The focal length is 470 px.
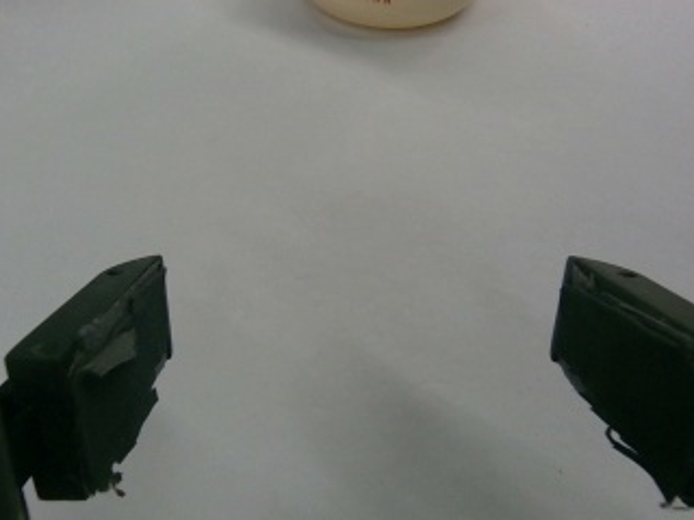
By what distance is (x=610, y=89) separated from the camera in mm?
220

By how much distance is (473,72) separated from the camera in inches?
8.80

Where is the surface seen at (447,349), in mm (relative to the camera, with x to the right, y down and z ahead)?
(31, 28, 149)

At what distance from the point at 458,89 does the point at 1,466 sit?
0.21m

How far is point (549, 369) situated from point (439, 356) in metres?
0.03

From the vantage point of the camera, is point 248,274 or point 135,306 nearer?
point 135,306

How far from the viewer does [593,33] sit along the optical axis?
0.806 ft

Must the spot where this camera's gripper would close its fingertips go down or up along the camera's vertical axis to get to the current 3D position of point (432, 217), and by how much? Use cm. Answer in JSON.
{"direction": "up", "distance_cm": 2.2}

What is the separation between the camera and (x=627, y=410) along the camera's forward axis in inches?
3.10

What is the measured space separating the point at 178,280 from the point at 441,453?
0.10 m

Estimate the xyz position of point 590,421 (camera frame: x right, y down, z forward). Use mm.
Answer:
(70, 46, 140)

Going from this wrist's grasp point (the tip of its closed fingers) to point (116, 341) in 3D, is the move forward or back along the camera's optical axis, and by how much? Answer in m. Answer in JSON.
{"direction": "back", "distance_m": 0.040}

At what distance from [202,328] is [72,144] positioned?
0.11 metres

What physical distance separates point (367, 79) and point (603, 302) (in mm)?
167

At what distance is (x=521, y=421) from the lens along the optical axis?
0.14 m

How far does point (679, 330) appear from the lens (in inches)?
2.79

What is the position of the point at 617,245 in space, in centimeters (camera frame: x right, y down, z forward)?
(9.5, -0.5, 17.3)

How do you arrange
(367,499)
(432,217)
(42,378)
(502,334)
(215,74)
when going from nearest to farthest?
(42,378)
(367,499)
(502,334)
(432,217)
(215,74)

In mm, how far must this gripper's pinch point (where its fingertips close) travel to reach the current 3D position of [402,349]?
44

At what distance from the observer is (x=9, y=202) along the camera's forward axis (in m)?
0.17

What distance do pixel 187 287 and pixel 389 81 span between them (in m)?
0.13

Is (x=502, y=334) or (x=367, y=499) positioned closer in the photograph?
(x=367, y=499)

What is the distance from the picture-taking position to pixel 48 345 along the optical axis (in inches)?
2.46

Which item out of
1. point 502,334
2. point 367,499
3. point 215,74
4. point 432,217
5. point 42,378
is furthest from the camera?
point 215,74

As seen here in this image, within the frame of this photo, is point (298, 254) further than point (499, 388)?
Yes

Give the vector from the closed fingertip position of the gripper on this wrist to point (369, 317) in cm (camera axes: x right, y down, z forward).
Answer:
(0.6, 1.2, 4.1)

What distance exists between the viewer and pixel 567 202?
18.3 centimetres
